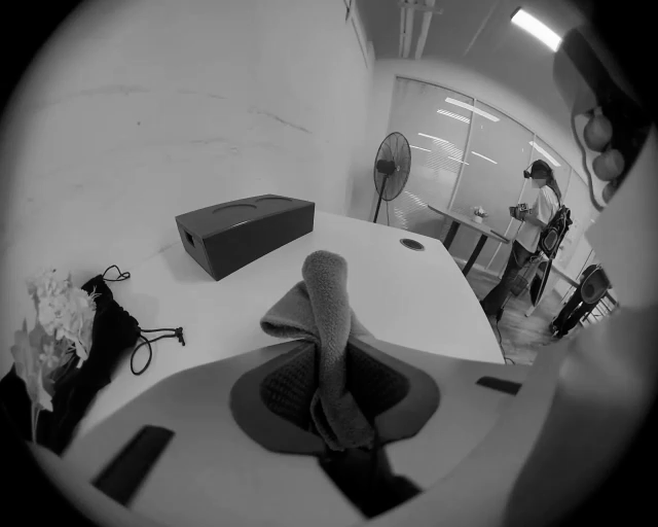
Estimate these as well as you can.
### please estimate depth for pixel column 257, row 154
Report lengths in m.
Roughly 0.389m from the viewpoint.

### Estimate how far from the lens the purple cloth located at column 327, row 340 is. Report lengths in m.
That's 0.090m.

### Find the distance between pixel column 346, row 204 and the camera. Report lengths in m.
Roughly 1.821m from the viewpoint.

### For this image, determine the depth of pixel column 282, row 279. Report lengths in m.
The depth is 0.214m.

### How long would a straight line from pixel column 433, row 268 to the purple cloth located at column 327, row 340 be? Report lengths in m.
They're about 0.296m apart.

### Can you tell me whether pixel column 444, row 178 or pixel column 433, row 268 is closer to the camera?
That would be pixel column 433, row 268.

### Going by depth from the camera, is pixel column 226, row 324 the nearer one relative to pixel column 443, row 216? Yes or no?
yes

